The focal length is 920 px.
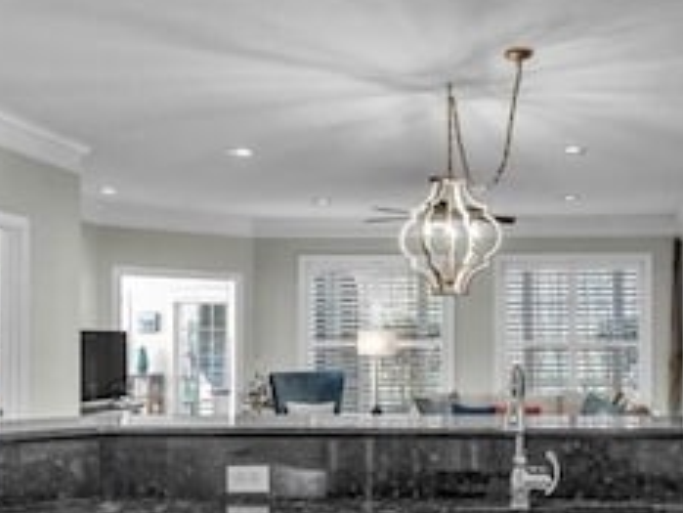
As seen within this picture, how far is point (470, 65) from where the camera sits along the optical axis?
376 centimetres

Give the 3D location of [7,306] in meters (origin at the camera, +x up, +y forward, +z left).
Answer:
(-0.29, 5.42, 1.75)

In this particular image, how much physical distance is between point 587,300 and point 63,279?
15.4 ft

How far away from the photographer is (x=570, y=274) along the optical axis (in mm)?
8415

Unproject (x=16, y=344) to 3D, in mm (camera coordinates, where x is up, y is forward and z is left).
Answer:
(-495, 5394, 1707)

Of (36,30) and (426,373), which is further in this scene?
(426,373)

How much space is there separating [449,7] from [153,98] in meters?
1.91

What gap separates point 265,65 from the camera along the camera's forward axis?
12.9ft

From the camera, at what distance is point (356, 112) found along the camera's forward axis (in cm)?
463

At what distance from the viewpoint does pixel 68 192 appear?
587 cm

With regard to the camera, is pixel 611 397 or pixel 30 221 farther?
pixel 611 397

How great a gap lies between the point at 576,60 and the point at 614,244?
197 inches

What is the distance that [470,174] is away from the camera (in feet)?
20.1

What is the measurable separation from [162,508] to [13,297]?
3.38m

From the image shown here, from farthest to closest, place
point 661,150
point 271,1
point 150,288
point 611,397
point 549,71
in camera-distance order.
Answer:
point 150,288
point 611,397
point 661,150
point 549,71
point 271,1

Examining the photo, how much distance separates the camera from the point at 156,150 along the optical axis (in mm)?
5878

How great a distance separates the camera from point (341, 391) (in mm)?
8154

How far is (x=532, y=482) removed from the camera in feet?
7.01

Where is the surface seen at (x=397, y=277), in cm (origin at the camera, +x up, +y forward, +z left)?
(-20, 886, -57)

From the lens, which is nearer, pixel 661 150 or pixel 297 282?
pixel 661 150

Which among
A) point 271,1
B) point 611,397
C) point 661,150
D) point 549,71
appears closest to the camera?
point 271,1

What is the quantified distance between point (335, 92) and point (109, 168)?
8.74 ft

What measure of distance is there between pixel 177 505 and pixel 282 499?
0.84 feet
